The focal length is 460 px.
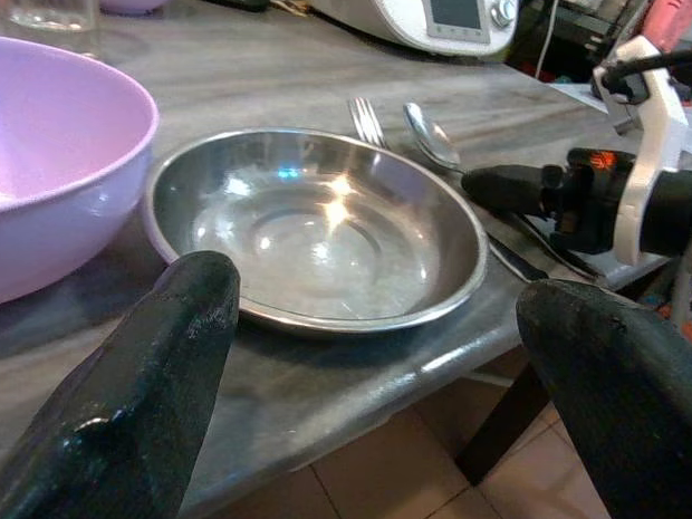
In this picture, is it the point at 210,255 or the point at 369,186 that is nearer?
the point at 210,255

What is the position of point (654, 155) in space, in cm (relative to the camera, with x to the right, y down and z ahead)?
(15.3, -5.2, 22.2)

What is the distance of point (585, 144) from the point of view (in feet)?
1.528

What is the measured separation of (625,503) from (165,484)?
7.0 cm

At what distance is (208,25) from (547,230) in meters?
0.433

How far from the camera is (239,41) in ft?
1.580

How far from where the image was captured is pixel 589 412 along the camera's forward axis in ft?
0.251

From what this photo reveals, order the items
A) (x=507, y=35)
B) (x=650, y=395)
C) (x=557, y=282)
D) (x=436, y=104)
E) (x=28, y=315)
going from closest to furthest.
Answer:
(x=650, y=395) < (x=557, y=282) < (x=28, y=315) < (x=436, y=104) < (x=507, y=35)

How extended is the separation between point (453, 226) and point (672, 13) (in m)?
0.763

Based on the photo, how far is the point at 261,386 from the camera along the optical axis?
0.534ft

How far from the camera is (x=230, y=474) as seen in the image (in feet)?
0.454

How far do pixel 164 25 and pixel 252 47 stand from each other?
94mm

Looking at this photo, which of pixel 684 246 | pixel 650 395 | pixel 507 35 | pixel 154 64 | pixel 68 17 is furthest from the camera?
pixel 507 35

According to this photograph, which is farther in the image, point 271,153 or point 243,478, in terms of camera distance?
point 271,153

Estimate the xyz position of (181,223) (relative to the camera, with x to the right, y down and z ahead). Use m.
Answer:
(-0.071, -0.015, 0.197)

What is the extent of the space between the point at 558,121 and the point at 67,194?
521 millimetres

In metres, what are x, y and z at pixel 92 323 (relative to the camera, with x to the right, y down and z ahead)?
(-0.093, 0.023, 0.167)

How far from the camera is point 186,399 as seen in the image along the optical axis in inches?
2.84

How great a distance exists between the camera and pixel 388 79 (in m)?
0.492

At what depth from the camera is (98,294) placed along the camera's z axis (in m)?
0.177

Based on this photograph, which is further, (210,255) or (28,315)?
(28,315)

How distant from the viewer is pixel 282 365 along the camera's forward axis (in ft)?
0.561

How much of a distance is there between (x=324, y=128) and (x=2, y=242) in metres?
0.255
